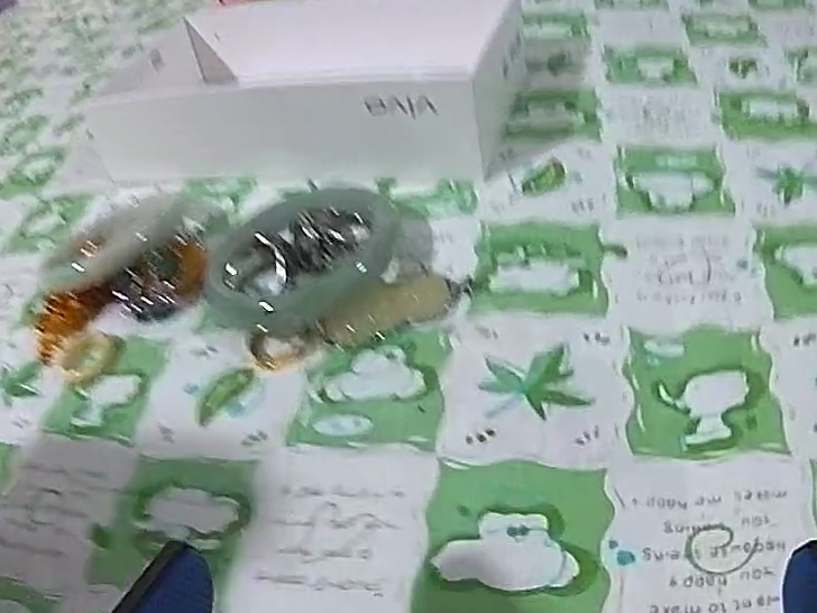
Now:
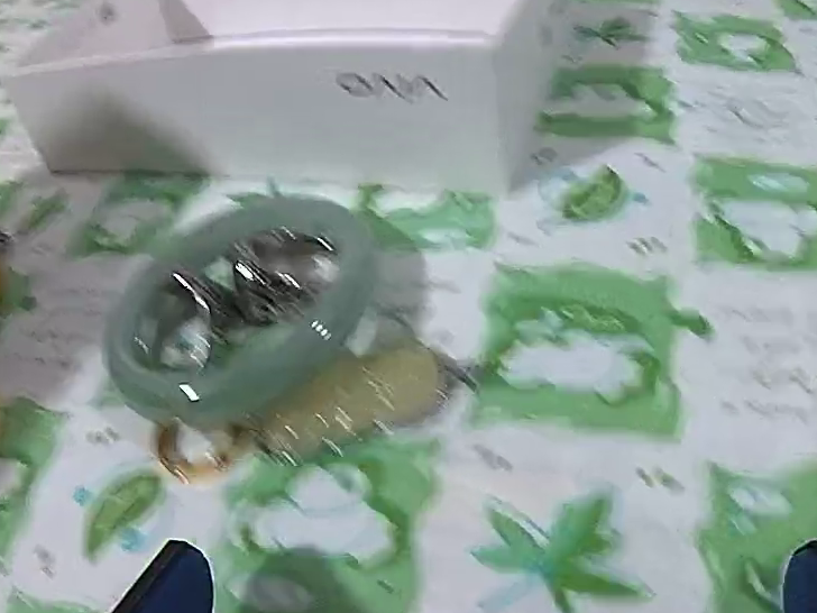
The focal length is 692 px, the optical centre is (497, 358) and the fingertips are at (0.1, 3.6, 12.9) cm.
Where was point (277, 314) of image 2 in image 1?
[331, 261]
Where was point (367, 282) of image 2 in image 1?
[393, 238]
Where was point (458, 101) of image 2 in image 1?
[448, 116]
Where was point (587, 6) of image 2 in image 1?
[535, 45]
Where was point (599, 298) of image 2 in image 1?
[551, 238]
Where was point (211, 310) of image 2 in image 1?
[284, 260]
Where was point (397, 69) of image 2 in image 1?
[406, 94]
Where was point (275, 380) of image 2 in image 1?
[335, 295]
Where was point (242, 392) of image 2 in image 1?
[312, 303]
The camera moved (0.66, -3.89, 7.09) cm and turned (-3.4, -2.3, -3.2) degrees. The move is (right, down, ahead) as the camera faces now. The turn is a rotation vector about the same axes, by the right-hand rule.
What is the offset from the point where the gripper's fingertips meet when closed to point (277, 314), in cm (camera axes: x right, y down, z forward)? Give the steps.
In image 1: (331, 261)
Lens distortion: small
Without the rotation = (331, 261) rotated by (3.4, 2.3, 3.2) degrees = (365, 211)
Disparity in y = 211 - 314 = -103 px
Pixels from centre = 211 - 358 = -147 px
Depth = (focal length * move down - pixels from centre * move ahead) / disparity = (692 * (-3.89) - (-147) * 7.09) / (-103) = (-2691.88 - (-1042.23)) / (-103) = -1649.65 / (-103) = 16.0 cm
Right of the camera: about -5.3 cm
Down from the camera: about -1.1 cm
Offset = (right, down, depth) - fingertips = (-5.3, -1.1, 16.0) - (0.1, 3.6, 12.9) = (-5.4, -4.7, 3.1) cm
If I closed now, would that point be between the fingertips? no
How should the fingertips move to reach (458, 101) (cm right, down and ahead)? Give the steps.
In image 1: (448, 116)
Lens distortion: too large to triangulate
Depth by eye: about 16.3 cm
Right of the camera: about -1.0 cm
Down from the camera: about -6.4 cm
Offset = (right, down, depth) - fingertips = (-1.0, -6.4, 16.3) - (0.1, 3.6, 12.9) = (-1.1, -10.0, 3.4) cm
If I closed now, would that point be between the fingertips? no
